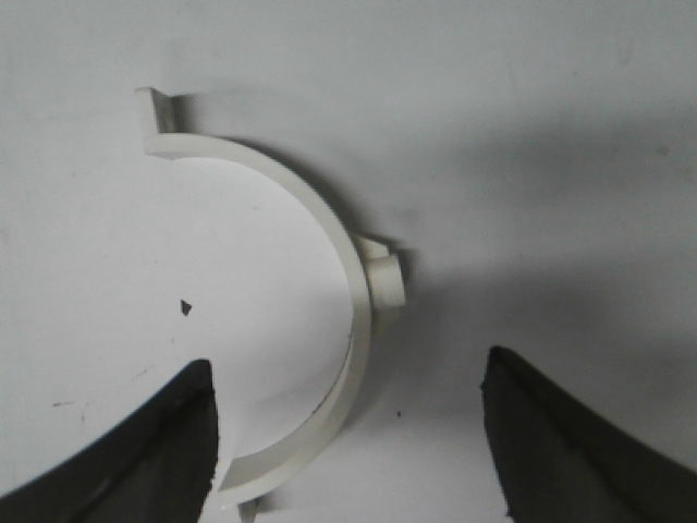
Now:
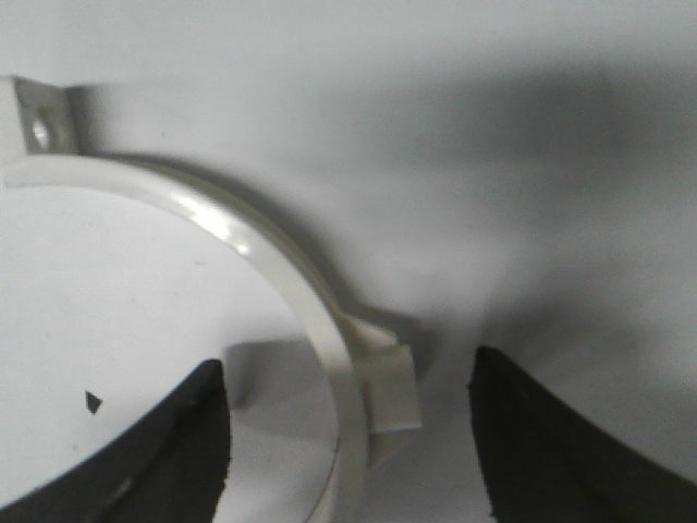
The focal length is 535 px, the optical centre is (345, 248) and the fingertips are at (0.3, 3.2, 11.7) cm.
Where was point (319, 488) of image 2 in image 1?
[339, 366]
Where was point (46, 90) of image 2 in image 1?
[163, 98]
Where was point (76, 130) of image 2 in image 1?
[176, 123]
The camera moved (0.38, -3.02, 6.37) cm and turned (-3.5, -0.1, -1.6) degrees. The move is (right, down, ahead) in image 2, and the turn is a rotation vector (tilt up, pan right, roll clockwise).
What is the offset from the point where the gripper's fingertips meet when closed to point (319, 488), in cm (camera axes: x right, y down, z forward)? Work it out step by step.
Same point in image 1: (339, 366)
Lens distortion: small
With the camera's turn undone = (339, 366) rotated by (3.5, 0.1, 1.6) degrees = (337, 332)
Disparity in y = 332 − 488 = -156 px
Pixels from centre = 332 − 248 = 84 px
Depth = (focal length × move down − pixels from centre × move ahead) ÷ disparity = (535 × (-3.02) − 84 × 6.37) ÷ (-156) = (-1615.7 − 535.08) ÷ (-156) = -2150.78 ÷ (-156) = 13.8 cm
Right of the camera = (x − centre x) × depth ÷ focal length = (319 − 345) × 13.8 ÷ 535 = -0.7 cm
Down from the camera = (y − centre y) × depth ÷ focal length = (488 − 248) × 13.8 ÷ 535 = 6.2 cm
Offset = (right, down, depth) − fingertips = (-0.7, 6.2, 13.8) − (0.3, 3.2, 11.7) = (-1.0, 3.0, 2.1) cm
Between the fingers? no
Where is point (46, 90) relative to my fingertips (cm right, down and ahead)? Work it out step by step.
Same point in image 1: (163, 98)
Lens distortion: small
With the camera's turn undone = (163, 98) rotated by (3.5, 0.1, 1.6) degrees = (165, 57)
Disparity in x = 165 − 46 = 119 px
Pixels from centre = 165 − 345 = -180 px
Depth = (focal length × move right − pixels from centre × move ahead) ÷ disparity = (535 × 0.38 − (-180) × 6.37) ÷ 119 = (203.3 − (-1146.6)) ÷ 119 = 1349.9 ÷ 119 = 11.3 cm
Right of the camera = (x − centre x) × depth ÷ focal length = (46 − 345) × 11.3 ÷ 535 = -6.3 cm
Down from the camera = (y − centre y) × depth ÷ focal length = (90 − 248) × 11.3 ÷ 535 = -3.3 cm
Offset = (right, down, depth) − fingertips = (-6.3, -3.3, 11.3) − (0.3, 3.2, 11.7) = (-6.6, -6.5, -0.4) cm
Between the fingers? no
